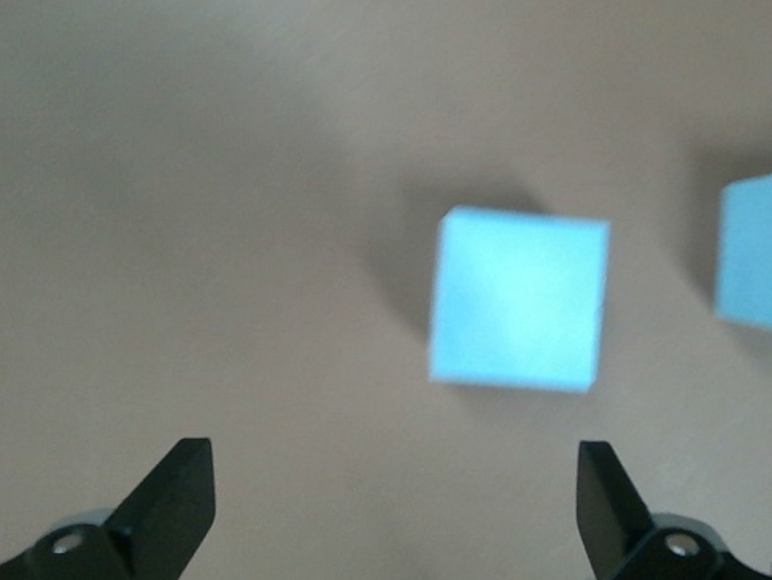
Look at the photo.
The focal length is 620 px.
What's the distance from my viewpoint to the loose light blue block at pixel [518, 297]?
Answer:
22.6 cm.
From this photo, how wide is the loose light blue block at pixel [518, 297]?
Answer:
6.3 cm.
